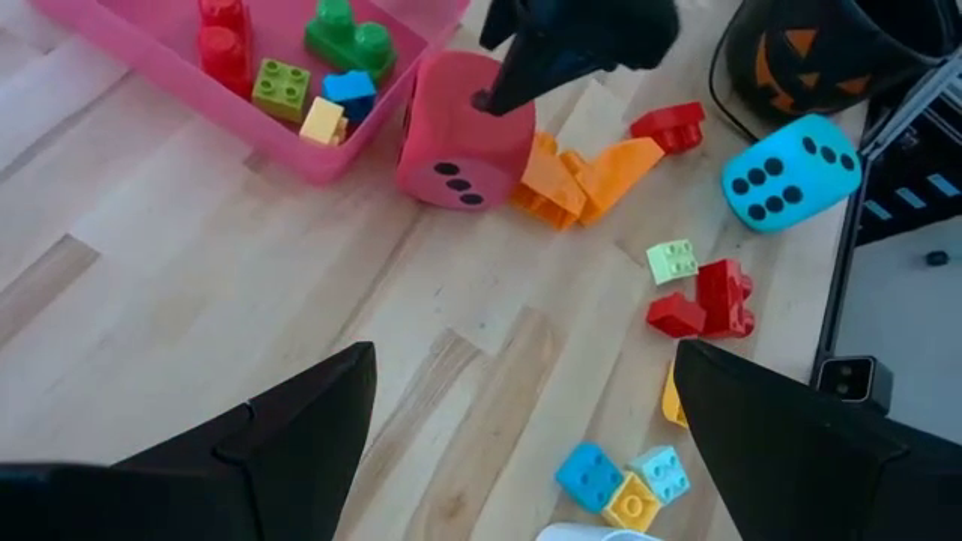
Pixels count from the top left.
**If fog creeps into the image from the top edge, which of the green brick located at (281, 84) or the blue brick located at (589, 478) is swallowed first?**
the green brick

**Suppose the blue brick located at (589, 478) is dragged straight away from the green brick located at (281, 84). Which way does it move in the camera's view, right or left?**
right

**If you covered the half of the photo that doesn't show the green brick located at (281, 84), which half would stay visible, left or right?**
left

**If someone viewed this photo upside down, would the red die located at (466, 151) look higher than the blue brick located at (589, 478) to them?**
no

